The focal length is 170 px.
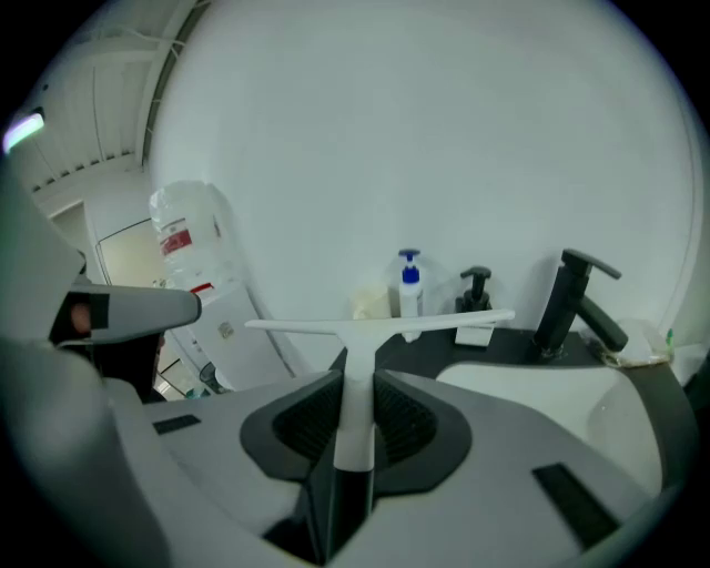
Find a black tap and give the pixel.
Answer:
[578,301]

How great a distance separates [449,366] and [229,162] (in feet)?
2.716

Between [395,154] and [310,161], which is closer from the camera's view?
[395,154]

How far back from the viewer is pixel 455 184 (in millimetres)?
228

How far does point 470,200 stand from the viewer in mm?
229

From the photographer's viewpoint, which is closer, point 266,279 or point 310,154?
point 310,154

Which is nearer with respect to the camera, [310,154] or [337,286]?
[310,154]

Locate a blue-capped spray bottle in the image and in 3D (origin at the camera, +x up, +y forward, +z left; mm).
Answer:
(411, 286), at (-5, 287, -93)

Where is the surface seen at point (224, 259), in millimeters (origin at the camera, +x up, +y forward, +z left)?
(106, 597, 566)

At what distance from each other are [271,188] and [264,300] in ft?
1.432

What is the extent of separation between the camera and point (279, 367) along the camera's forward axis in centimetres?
81.3

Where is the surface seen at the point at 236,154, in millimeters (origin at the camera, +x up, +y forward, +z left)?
(408, 380, 383)

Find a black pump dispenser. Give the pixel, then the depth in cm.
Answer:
(476, 291), 25.4 cm

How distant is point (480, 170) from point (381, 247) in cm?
22.8

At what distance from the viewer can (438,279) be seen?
315 millimetres

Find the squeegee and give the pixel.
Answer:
(366,331)

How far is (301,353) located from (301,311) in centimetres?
25.9

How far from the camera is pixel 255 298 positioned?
2.187 ft

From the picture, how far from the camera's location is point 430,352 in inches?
11.29

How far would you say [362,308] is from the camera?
314 millimetres

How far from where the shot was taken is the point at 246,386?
65.0 cm
